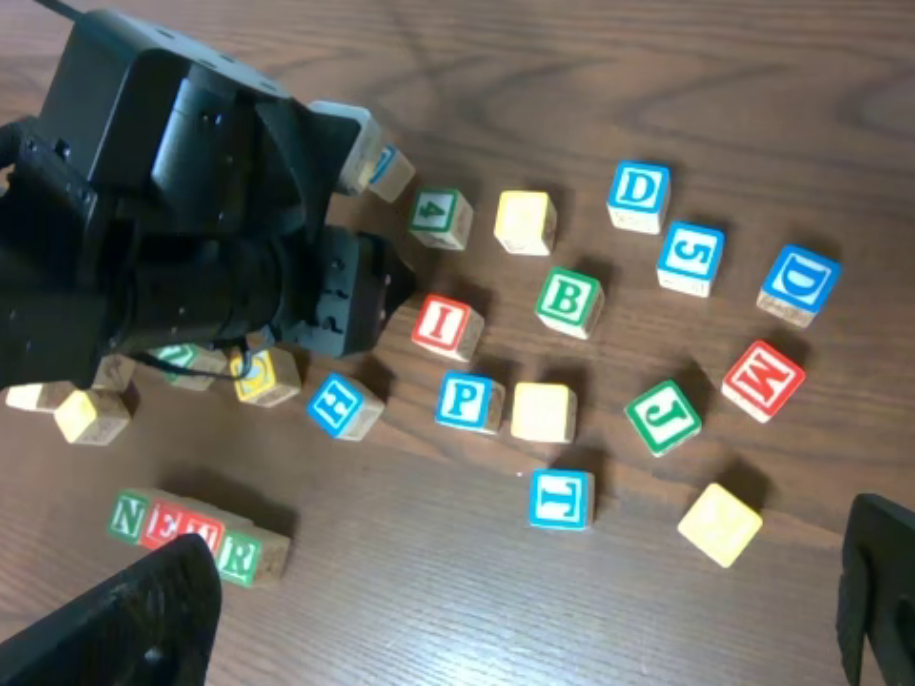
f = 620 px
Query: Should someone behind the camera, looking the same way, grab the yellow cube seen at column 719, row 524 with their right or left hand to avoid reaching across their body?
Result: Right.
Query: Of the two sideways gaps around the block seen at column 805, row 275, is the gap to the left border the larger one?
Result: Yes.
